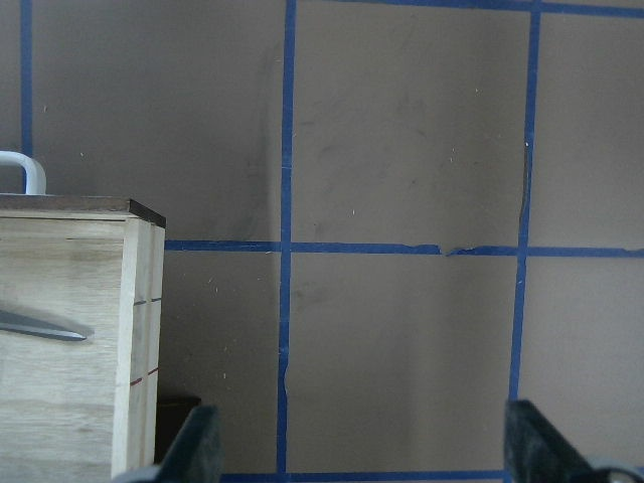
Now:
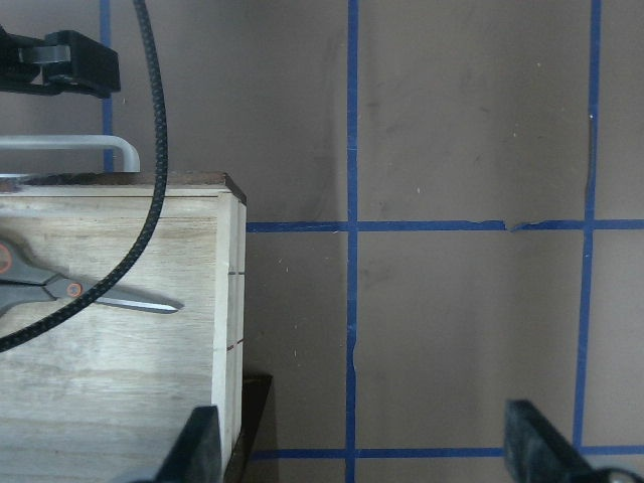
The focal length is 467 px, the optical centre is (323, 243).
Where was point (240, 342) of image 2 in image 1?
[154, 372]
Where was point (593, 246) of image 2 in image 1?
[526, 272]
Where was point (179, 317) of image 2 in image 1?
[88, 345]
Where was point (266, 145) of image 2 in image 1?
[197, 161]
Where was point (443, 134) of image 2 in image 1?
[379, 156]
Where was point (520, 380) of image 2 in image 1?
[452, 405]
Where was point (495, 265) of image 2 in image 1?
[429, 289]
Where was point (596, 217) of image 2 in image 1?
[529, 244]
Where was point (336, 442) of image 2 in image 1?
[266, 466]
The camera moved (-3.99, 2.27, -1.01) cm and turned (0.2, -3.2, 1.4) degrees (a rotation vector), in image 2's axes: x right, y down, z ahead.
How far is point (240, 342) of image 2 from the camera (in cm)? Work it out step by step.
Same point in image 1: (154, 372)
Lens distortion: small
With the camera's turn undone = (154, 372) rotated by (-0.2, 3.2, -1.4) degrees = (186, 375)
Parallax in x = 186 − 240 = -54 px
Pixels from centre = 186 − 323 = -137 px
Depth = (focal length × move right − pixels from centre × move ahead) ÷ parallax = (467 × (-3.99) − (-137) × (-1.01)) ÷ (-54) = (-1863.33 − 138.37) ÷ (-54) = -2001.7 ÷ (-54) = 37.1 cm
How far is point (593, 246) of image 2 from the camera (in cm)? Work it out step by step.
Same point in image 1: (526, 272)
Lens distortion: small
With the camera's turn undone = (526, 272) rotated by (-0.2, 3.2, -1.4) degrees = (559, 269)
Parallax in x = 559 − 593 = -34 px
Pixels from centre = 559 − 323 = 236 px
Depth = (focal length × move right − pixels from centre × move ahead) ÷ parallax = (467 × (-3.99) − 236 × (-1.01)) ÷ (-34) = (-1863.33 − (-238.36)) ÷ (-34) = -1624.97 ÷ (-34) = 47.8 cm
